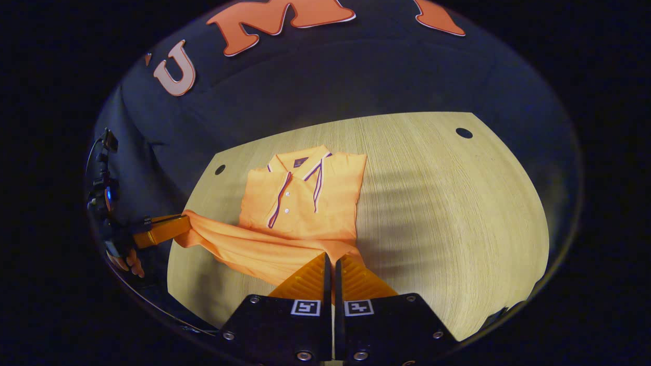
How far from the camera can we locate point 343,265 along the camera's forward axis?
118 millimetres

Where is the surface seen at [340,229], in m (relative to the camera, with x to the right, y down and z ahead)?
(0.024, 0.088, 0.264)

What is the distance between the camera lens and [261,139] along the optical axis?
58.6cm

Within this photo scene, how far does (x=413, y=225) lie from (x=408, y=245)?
38 millimetres

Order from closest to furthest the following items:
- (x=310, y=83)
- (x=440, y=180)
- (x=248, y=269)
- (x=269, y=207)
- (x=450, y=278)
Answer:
(x=450, y=278)
(x=248, y=269)
(x=440, y=180)
(x=269, y=207)
(x=310, y=83)

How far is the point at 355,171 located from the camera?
1.102 feet

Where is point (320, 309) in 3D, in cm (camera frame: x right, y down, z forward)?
(-0.3, 7.0, 5.9)

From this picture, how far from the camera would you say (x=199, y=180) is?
551 mm

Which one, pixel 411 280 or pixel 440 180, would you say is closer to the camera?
pixel 411 280

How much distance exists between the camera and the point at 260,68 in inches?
12.91

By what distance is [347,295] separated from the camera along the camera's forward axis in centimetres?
7.9

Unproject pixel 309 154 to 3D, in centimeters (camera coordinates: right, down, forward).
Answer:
(-4.1, -8.1, 41.6)

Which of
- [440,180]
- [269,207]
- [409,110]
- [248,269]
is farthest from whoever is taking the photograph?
[409,110]

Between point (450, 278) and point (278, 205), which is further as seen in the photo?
point (278, 205)

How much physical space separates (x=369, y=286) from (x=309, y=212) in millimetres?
225

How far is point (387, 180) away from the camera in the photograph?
30.9cm

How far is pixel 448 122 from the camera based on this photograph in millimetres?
372

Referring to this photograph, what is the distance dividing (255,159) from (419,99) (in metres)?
0.56

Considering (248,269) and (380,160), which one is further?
(380,160)

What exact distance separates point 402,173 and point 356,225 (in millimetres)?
151

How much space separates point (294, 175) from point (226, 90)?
0.40 metres

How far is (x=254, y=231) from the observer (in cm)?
30.4

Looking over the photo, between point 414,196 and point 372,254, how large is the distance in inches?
5.43
